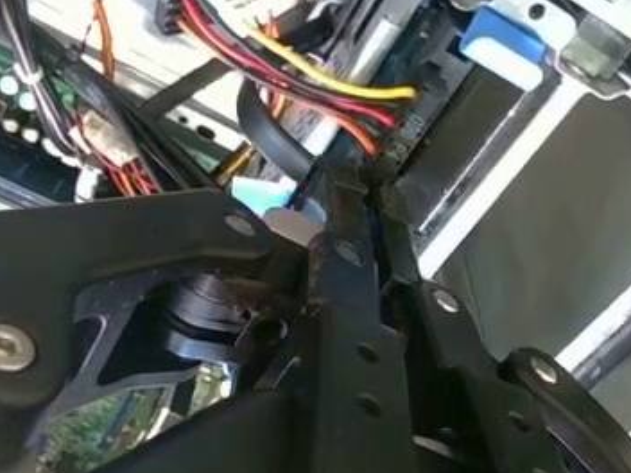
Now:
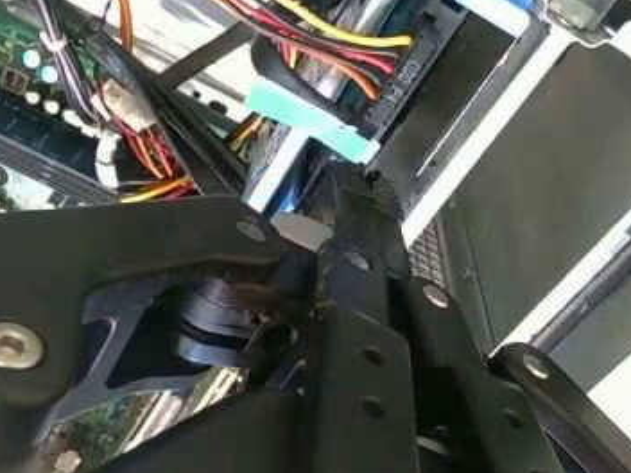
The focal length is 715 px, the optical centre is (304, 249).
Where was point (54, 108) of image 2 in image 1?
[33, 136]
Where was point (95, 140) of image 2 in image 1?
[76, 170]
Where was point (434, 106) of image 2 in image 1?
[438, 161]
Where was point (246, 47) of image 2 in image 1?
[236, 76]
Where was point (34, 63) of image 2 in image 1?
[12, 90]
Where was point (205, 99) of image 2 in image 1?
[192, 124]
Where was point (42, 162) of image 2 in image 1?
[21, 192]
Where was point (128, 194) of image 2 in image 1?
hidden
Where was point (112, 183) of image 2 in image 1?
hidden
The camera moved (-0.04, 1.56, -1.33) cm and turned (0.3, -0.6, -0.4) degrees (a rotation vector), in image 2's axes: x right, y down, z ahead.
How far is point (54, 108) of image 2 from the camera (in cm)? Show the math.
In image 1: (33, 136)
Lens distortion: small
Without the rotation = (33, 136) rotated by (-0.3, 0.6, 0.4) degrees = (43, 138)
Parallax in y = 138 − 108 = 30 px
Pixels from centre = 138 − 249 = -111 px
Depth = (focal length × move down − pixels from centre × move ahead) / parallax = (715 × 1.56 − (-111) × (-1.33)) / 30 = (1115.4 − 147.63) / 30 = 967.77 / 30 = 32.3 cm
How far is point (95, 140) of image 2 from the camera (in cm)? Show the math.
In image 1: (76, 170)
Lens distortion: small
Without the rotation = (76, 170) rotated by (-0.3, 0.6, 0.4) degrees = (85, 172)
Parallax in y = 172 − 140 = 32 px
Pixels from centre = 172 − 249 = -77 px
Depth = (focal length × move down − pixels from centre × move ahead) / parallax = (715 × 1.56 − (-77) × (-1.33)) / 32 = (1115.4 − 102.41) / 32 = 1012.99 / 32 = 31.7 cm
